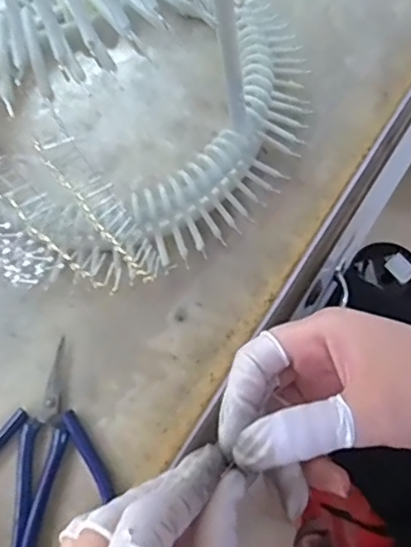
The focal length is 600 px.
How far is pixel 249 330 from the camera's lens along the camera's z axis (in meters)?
0.35

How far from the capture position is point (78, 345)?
359 millimetres

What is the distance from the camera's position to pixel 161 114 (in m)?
0.41

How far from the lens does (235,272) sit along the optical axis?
35.8 cm

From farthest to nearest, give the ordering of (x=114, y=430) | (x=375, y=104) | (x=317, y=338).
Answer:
(x=375, y=104) > (x=114, y=430) > (x=317, y=338)

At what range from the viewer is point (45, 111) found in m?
0.42

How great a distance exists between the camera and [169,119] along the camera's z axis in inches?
15.91

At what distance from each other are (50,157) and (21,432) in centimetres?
16.8

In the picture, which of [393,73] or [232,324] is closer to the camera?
[232,324]

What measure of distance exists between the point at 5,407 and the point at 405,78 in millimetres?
319

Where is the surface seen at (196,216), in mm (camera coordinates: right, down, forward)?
(-5, -35, 360)

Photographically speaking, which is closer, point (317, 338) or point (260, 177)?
point (317, 338)

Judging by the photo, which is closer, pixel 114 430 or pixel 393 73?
pixel 114 430

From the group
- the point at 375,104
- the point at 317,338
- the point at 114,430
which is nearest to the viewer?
the point at 317,338

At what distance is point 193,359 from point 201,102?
0.17 metres

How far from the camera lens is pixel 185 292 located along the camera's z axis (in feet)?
1.18

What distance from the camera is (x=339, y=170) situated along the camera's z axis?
1.228 feet

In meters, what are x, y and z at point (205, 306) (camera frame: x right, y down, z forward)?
(0.001, 0.018, 0.356)

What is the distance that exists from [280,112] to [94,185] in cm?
12.7

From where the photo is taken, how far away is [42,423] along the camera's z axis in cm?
34.4

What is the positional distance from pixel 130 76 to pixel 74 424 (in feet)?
0.76

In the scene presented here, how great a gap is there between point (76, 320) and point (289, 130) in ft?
0.56

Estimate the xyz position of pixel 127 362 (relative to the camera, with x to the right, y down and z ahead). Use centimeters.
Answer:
(-4.2, 4.7, 35.4)
